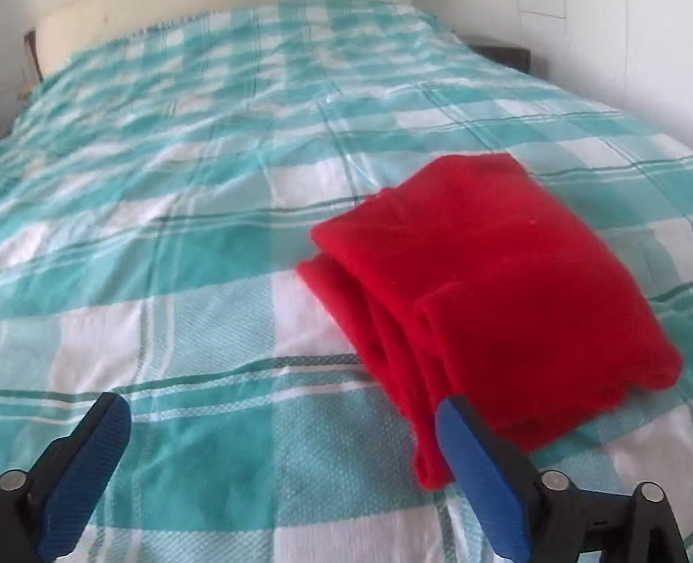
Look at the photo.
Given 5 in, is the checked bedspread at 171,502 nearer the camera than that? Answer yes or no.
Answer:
no
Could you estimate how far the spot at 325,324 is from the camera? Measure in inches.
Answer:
9
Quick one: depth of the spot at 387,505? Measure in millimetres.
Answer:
152
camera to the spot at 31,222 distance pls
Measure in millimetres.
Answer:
387
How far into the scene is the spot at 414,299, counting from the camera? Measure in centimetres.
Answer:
21
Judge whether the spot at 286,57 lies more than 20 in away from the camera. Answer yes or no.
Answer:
yes
